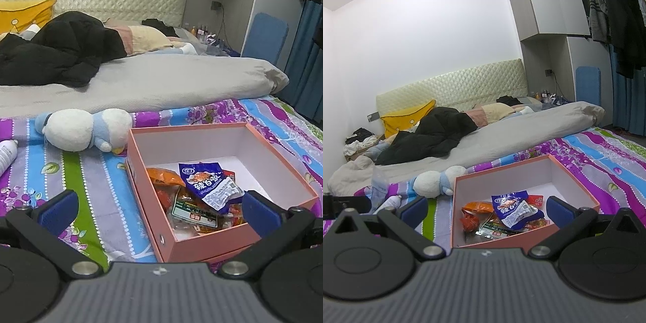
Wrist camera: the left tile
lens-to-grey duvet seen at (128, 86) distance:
887 millimetres
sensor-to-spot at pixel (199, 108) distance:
840 millimetres
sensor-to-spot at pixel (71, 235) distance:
468 millimetres
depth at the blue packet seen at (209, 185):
563 millimetres
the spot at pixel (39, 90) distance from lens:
774 millimetres
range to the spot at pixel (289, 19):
1979 millimetres
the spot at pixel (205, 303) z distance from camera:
51 millimetres
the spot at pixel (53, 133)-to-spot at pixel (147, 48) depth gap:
693 millimetres
